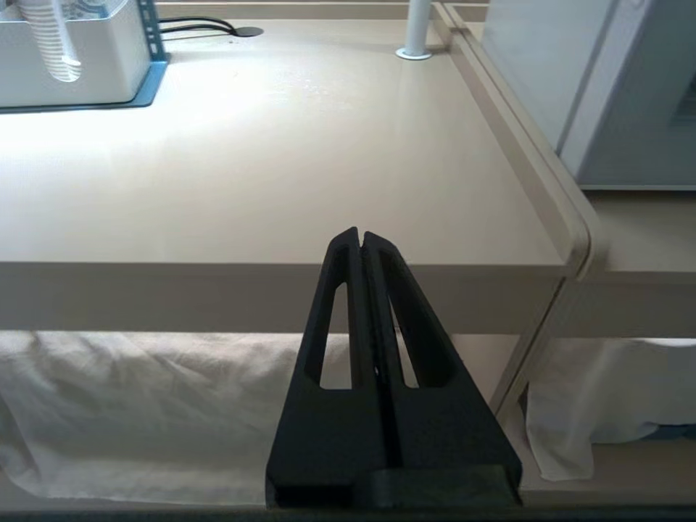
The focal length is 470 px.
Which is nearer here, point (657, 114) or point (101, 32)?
point (657, 114)

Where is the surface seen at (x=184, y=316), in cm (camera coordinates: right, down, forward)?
(-15.1, 5.1, 42.5)

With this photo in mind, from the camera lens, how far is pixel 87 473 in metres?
0.716

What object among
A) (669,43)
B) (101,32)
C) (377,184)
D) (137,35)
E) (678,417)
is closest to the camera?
(669,43)

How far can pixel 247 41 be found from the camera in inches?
30.88

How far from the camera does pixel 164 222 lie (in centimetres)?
41.6

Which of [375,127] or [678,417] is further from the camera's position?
[678,417]

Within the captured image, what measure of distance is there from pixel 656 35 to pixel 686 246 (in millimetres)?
176

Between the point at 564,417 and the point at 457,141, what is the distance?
489 millimetres

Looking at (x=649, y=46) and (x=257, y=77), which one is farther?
(x=257, y=77)

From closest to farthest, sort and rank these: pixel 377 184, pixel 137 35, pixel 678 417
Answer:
pixel 377 184 → pixel 137 35 → pixel 678 417

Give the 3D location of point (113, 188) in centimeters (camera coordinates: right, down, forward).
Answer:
(-23.2, -7.1, 45.2)

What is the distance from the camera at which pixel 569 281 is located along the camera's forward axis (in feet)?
1.354

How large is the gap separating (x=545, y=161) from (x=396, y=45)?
41.9cm

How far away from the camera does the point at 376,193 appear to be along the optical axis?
18.21 inches

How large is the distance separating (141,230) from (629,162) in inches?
17.44

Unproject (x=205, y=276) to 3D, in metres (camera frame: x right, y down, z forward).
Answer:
(-0.120, 0.013, 0.388)

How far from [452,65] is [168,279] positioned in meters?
0.547

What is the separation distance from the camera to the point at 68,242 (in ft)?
1.280

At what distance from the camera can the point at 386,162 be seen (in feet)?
1.657

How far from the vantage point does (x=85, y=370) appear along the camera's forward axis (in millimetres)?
691

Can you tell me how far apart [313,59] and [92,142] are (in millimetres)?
359

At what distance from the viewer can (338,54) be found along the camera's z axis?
0.749 m
